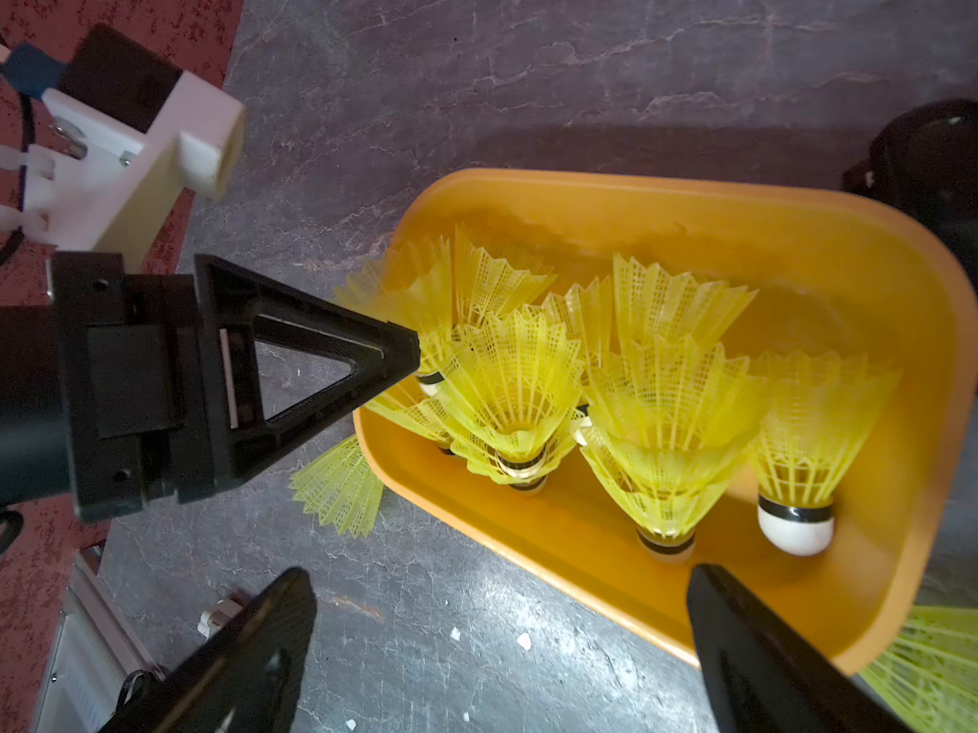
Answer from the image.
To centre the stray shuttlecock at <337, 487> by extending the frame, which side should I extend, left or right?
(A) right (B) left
B
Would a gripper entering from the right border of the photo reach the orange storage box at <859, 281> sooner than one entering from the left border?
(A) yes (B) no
A
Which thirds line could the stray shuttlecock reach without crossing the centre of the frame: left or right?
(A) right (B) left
B
